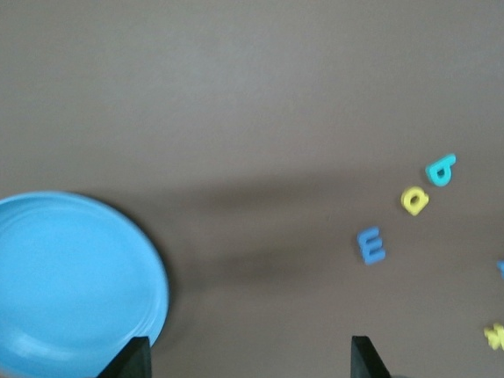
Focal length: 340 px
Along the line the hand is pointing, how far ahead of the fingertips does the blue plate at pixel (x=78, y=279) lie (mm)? The blue plate: 170 mm.
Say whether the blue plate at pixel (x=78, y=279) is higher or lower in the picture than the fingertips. The blue plate at pixel (x=78, y=279) is higher in the picture.
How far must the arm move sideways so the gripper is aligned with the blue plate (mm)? Something like 183 mm left.
